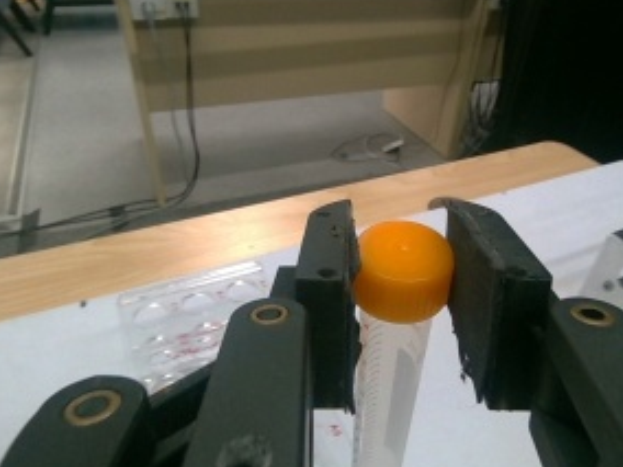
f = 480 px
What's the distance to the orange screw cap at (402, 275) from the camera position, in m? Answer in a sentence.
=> From where the picture was taken, the orange screw cap at (402, 275) is about 0.09 meters away.
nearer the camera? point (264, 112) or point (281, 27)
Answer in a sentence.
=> Of the two, point (264, 112) and point (281, 27), the one nearest the camera is point (281, 27).
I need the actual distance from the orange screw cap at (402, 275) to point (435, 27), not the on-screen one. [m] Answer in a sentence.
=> The estimated distance from point (435, 27) to the orange screw cap at (402, 275) is 1.69 meters.
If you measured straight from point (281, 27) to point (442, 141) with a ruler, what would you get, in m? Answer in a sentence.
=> The real-world distance between point (281, 27) and point (442, 141) is approximately 0.86 meters.
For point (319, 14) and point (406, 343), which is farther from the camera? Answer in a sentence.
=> Of point (319, 14) and point (406, 343), the more distant from the viewpoint is point (319, 14).
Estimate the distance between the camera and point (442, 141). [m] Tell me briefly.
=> Point (442, 141) sits 1.96 meters from the camera.
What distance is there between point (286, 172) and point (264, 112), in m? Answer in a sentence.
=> Taking depth into account, point (286, 172) and point (264, 112) are 0.60 meters apart.
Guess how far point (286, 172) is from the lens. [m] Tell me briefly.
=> Along the camera's viewing axis, point (286, 172) is 1.87 meters out.
